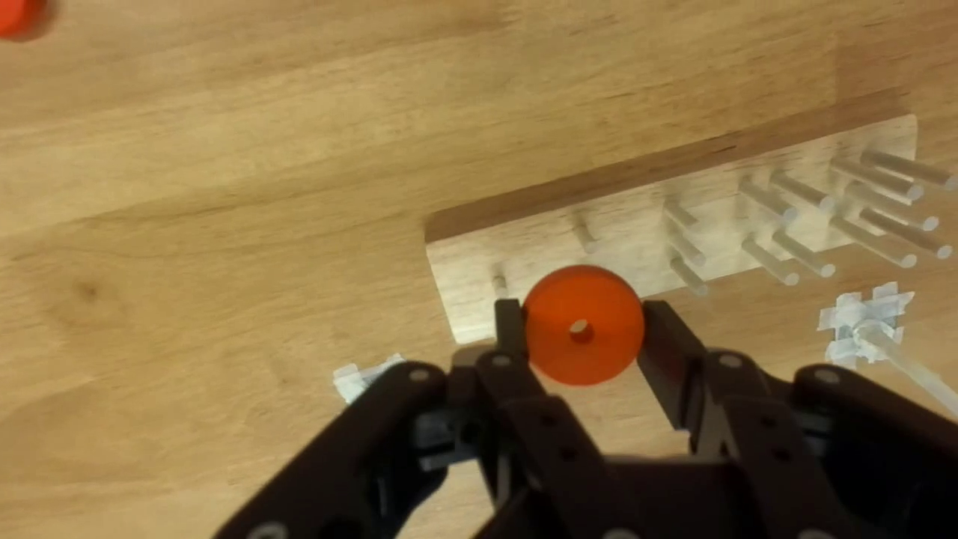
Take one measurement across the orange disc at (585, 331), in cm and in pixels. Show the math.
True size ≈ 3.5 cm
Endpoints: (578, 266), (591, 384)
Size in the image = √((591 − 578)² + (384 − 266)²) = 119 px
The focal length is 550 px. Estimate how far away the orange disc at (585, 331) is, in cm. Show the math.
Distance from the camera = focal length × true size / size in the image = 550 × 3.5 / 119 = 16.2 cm
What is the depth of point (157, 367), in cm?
26.4
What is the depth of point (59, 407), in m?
0.269
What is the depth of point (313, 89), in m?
0.217
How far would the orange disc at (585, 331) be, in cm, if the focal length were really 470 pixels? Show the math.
Distance from the camera = focal length × true size / size in the image = 470 × 3.5 / 119 = 13.8 cm
